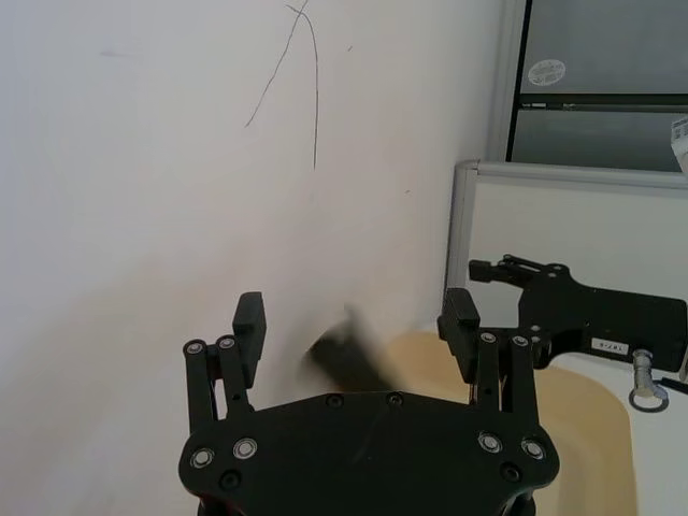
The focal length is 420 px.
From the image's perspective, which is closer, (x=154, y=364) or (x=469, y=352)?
(x=469, y=352)

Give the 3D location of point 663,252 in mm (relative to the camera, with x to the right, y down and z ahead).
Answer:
(480, -11, 627)

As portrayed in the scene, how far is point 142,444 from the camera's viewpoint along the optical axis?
239 millimetres

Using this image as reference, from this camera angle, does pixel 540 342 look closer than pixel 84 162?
No

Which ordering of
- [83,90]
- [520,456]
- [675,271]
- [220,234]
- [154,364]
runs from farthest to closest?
[675,271] > [220,234] > [154,364] > [83,90] > [520,456]

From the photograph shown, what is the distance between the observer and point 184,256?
0.248 metres

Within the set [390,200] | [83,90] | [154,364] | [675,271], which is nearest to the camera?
[83,90]

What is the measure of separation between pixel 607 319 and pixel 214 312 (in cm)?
25.2

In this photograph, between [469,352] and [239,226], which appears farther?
[239,226]

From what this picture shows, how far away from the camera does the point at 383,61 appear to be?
0.424 m

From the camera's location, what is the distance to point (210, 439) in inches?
4.28

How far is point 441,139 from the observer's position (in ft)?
2.062

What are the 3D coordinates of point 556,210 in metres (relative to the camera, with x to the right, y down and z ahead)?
(0.343, -0.080, 0.676)

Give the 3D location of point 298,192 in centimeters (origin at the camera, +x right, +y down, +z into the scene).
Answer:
(-3.6, -5.3, 33.8)

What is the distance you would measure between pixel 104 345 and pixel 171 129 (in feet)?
0.383

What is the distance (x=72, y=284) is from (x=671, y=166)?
0.919 meters

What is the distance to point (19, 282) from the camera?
0.570 feet

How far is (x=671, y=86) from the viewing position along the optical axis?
718 mm

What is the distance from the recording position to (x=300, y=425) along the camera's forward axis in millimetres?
110

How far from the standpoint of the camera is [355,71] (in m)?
0.379

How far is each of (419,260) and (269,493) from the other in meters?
0.569

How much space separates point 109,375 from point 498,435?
7.64 inches

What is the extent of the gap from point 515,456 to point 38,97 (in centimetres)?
20.8
